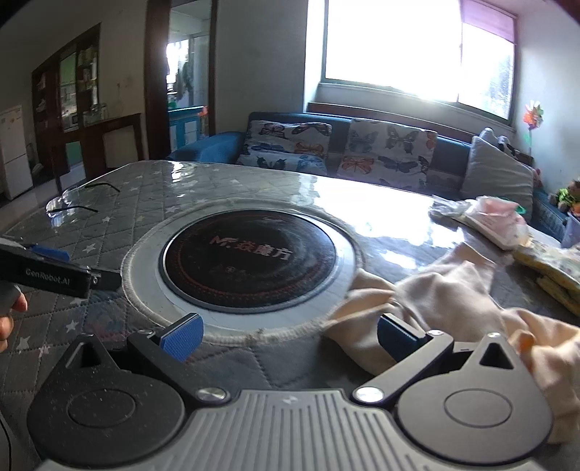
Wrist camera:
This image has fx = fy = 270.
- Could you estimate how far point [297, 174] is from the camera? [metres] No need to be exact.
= 0.61
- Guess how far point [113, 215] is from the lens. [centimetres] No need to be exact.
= 41
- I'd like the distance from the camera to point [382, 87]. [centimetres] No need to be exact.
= 214
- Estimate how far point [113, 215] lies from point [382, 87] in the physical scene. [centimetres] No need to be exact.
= 261
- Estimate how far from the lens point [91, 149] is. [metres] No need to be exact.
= 2.33
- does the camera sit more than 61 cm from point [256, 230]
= Nope.
